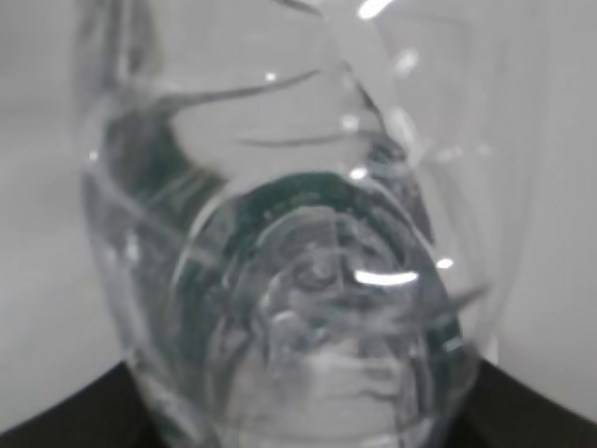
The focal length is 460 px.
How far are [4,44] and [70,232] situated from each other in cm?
10.0

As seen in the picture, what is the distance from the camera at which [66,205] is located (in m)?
0.238

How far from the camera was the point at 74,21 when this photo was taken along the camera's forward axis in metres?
0.261

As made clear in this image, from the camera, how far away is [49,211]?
0.760 ft

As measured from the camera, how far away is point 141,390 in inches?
2.90

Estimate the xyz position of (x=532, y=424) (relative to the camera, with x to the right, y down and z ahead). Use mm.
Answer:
(31, 29, 63)

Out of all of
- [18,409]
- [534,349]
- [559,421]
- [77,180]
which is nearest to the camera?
[559,421]

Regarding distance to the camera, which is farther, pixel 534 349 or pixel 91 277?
pixel 534 349

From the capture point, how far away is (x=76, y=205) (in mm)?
242

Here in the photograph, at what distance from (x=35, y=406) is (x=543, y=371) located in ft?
1.658

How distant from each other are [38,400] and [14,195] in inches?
3.79

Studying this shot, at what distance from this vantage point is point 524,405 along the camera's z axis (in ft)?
0.223

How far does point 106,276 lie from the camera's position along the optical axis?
25.3 cm

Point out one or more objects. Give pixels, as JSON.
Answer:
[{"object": "bottle", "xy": [298, 253]}]

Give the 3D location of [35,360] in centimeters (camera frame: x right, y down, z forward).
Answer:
(-12.2, 7.1, 21.3)

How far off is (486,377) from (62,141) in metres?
0.237

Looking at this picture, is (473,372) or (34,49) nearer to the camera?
(473,372)

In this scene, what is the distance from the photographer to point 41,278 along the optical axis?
0.223 m
